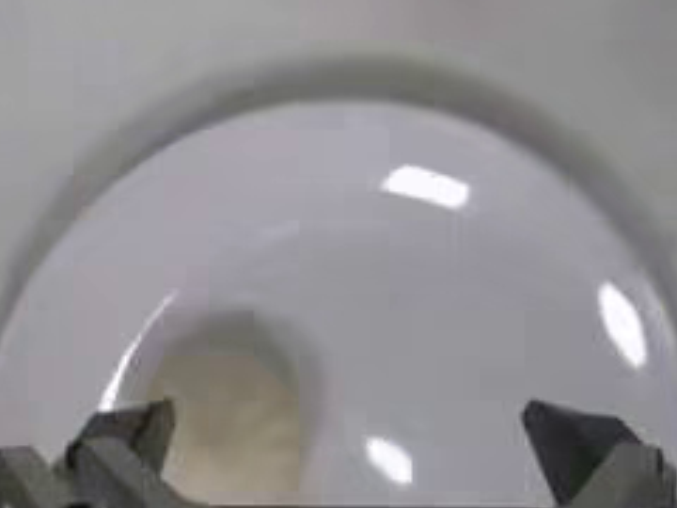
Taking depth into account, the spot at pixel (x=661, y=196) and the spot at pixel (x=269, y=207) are 18.7 centimetres apart.
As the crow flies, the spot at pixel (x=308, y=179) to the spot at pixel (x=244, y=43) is 7.0 centimetres.
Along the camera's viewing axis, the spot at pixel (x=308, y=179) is 41.0 centimetres out.
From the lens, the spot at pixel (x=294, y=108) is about 39.8 centimetres away.
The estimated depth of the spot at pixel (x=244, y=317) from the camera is 41.6 centimetres.
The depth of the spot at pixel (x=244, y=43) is 41.7 centimetres.
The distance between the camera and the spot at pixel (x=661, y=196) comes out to 44.3 centimetres.
